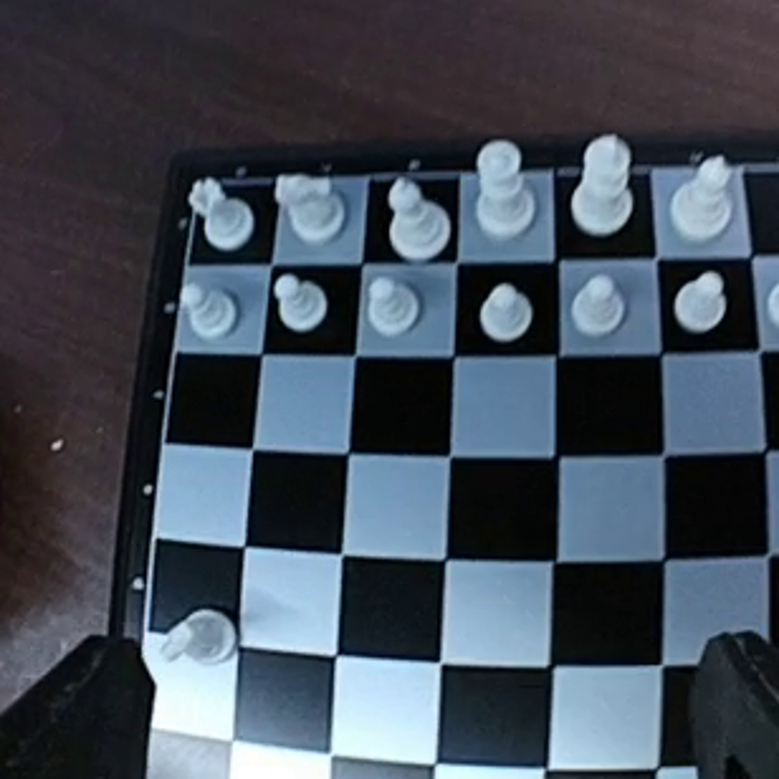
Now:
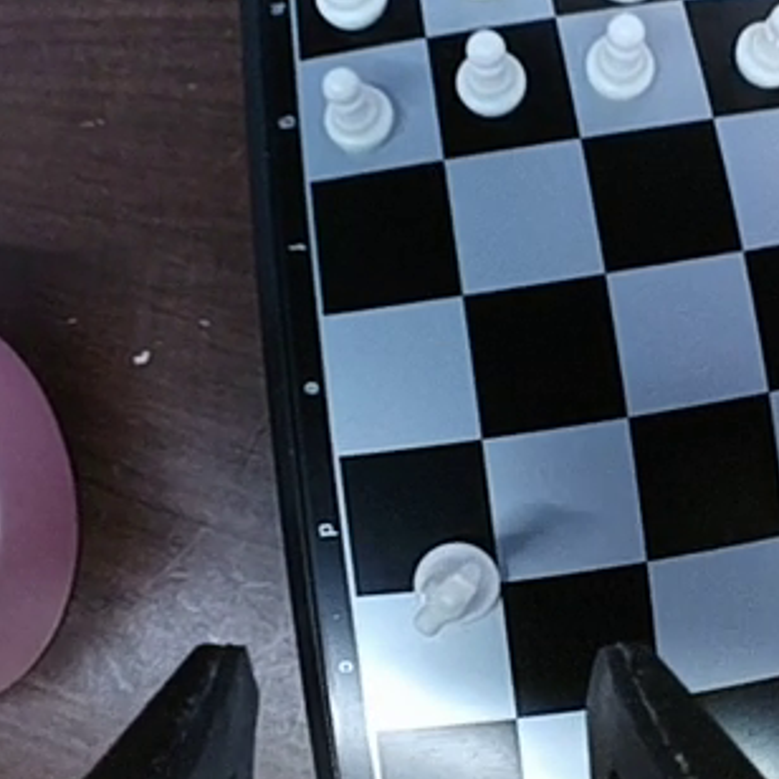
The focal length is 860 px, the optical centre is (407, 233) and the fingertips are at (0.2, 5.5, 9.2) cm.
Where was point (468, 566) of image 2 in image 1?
[218, 629]
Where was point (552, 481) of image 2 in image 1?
[284, 586]
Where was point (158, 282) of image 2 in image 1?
[77, 396]
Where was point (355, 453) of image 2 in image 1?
[166, 538]
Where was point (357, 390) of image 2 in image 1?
[175, 497]
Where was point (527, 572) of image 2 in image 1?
[255, 642]
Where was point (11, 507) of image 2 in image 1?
out of view
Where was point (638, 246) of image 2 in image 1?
[376, 439]
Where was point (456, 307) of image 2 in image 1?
[247, 456]
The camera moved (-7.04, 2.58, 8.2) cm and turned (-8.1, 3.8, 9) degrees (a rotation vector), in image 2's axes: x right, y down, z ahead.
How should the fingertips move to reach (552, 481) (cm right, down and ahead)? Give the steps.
In image 1: (284, 586)
Lens distortion: significant, but it mostly cancels in the depth
Corrected for the turn = (284, 586) rotated by (8.1, -3.8, -9) degrees = (278, 472)
Shift in x = 278 - 552 = -274 px
Pixels from centre = 278 - 407 = -129 px
Depth = (focal length · move right - pixels from centre · move ahead) / shift = (860 · (-7.04) - (-129) · 8.2) / (-274) = (-6054.4 - (-1057.8)) / (-274) = -4996.6 / (-274) = 18.2 cm
Right of the camera ≈ 3.2 cm
Down from the camera ≈ 5.5 cm
Offset = (right, down, depth) - fingertips = (3.2, 5.5, 18.2) - (0.2, 5.5, 9.2) = (3.0, 0.0, 9.0) cm
Between the fingers? no
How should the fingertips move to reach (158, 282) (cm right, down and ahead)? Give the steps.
In image 1: (77, 396)
Lens distortion: too large to triangulate
Estimated depth ≈ 21.7 cm
Right of the camera ≈ -6.5 cm
Down from the camera ≈ 1.3 cm
Offset = (right, down, depth) - fingertips = (-6.5, 1.3, 21.7) - (0.2, 5.5, 9.2) = (-6.7, -4.2, 12.5) cm
Between the fingers? no
